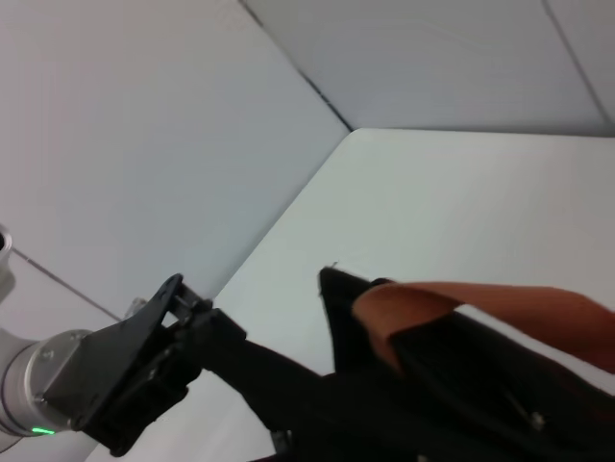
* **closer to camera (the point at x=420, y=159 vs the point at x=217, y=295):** the point at x=420, y=159
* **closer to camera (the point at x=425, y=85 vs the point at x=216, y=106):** the point at x=425, y=85
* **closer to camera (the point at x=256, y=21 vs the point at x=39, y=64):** the point at x=39, y=64
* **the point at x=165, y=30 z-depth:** 704 millimetres
